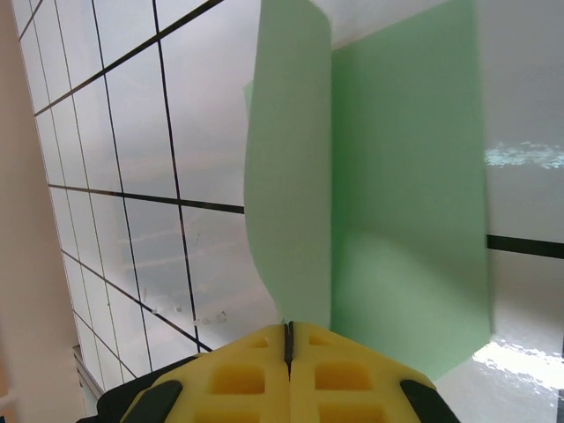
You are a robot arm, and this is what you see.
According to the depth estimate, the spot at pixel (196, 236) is 21.8 cm from the camera.
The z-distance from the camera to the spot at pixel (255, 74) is 14.8 cm.
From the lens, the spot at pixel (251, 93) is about 15.6 cm away.
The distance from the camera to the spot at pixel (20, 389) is 56.1 cm.
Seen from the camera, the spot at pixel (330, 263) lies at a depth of 14.4 cm.
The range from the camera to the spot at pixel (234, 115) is 16.9 cm.
